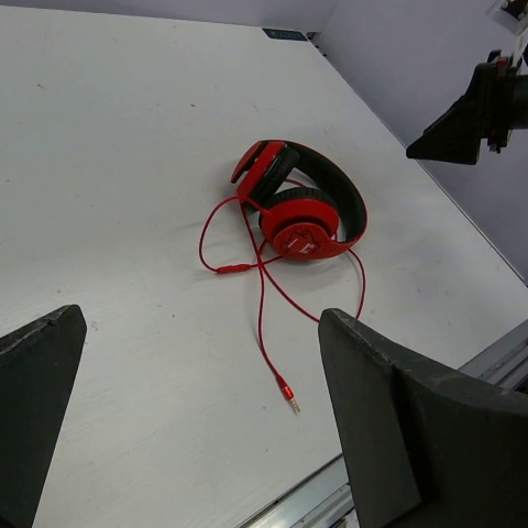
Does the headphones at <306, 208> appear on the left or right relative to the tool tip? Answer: Right
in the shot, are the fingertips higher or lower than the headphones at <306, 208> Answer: Lower
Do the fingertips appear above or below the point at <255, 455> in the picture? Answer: Above
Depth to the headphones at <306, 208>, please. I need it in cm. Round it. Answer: 46 cm
